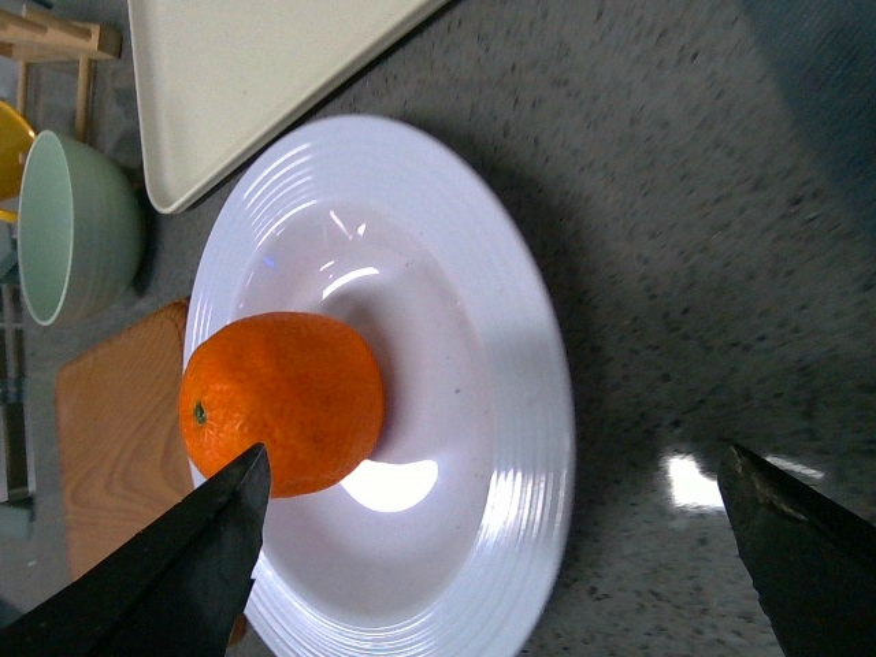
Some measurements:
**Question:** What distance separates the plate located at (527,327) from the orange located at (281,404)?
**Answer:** Roughly 0.084 m in a straight line.

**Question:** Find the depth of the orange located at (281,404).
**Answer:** Estimated at 0.177 m.

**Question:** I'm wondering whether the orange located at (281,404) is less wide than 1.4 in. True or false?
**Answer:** false

